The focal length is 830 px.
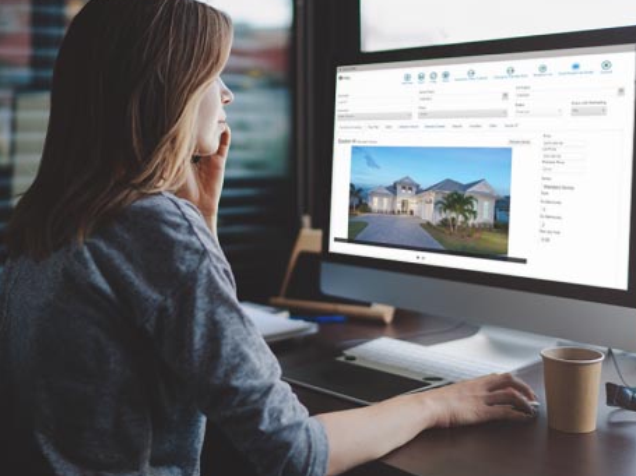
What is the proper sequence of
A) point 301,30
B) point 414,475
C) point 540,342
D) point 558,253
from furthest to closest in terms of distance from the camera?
1. point 301,30
2. point 540,342
3. point 558,253
4. point 414,475

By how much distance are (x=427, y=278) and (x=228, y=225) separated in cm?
79

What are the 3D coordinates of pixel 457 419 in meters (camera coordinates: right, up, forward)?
(0.18, -0.24, 1.10)

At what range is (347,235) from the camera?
156cm

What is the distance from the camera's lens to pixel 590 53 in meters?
1.22

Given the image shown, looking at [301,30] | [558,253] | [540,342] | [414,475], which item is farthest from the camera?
[301,30]

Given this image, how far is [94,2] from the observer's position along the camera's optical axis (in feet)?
3.35

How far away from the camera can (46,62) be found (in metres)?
1.79

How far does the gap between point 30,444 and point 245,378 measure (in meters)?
0.28

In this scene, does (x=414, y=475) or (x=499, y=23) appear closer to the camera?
(x=414, y=475)

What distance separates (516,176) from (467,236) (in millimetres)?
135

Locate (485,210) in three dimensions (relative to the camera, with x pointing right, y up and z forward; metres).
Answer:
(0.27, 0.05, 1.34)

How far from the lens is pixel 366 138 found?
4.96 ft

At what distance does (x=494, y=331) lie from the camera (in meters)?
1.63

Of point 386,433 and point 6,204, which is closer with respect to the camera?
point 386,433

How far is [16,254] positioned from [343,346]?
0.68m

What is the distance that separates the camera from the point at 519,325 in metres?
1.32

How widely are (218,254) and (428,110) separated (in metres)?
0.61

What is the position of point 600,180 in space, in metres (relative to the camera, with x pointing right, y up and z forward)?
(0.41, 0.08, 1.21)

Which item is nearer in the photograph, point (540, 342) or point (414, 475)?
point (414, 475)

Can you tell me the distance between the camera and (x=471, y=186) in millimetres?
1356

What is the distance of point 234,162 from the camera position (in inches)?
83.4

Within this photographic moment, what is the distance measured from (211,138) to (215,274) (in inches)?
11.5
